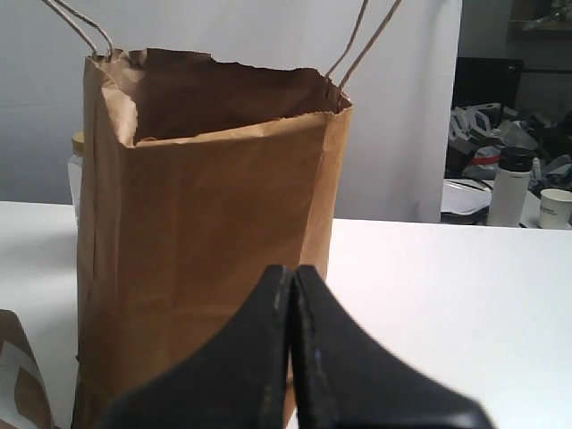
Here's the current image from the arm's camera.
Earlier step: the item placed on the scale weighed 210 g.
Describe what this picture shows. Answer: An open brown paper bag with handles stands on a white table in front of a pale panel, with a dark gripper reaching in from the bottom and some containers in the background at the right.
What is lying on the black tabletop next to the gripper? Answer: The tabletop is white, not black, and a brown paper bag stands on it.
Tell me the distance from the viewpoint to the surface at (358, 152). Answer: Approx. 36 in
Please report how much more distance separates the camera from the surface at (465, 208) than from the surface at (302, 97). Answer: Approx. 27 in
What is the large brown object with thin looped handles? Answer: It is an open paper bag with handles.
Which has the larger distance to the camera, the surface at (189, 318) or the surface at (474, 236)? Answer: The surface at (474, 236)
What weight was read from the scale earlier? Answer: 210 g
